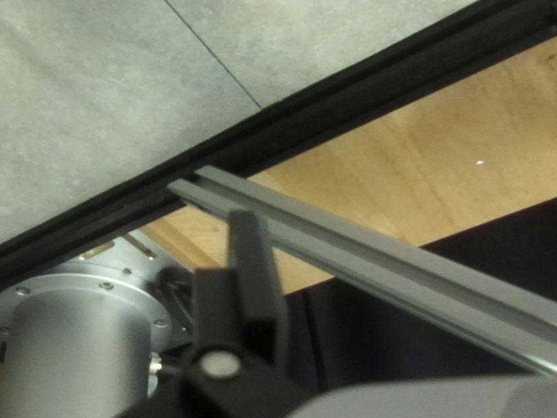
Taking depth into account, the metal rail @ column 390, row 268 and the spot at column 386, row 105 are 9.4 centimetres apart.
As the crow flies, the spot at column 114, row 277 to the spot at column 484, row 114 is 23.7 centimetres.
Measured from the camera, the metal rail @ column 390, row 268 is 27.6 centimetres away.
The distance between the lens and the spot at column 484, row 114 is 36.8 centimetres.
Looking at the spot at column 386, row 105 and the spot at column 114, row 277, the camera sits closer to the spot at column 386, row 105.
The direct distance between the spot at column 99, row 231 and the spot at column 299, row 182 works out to 11.4 centimetres.
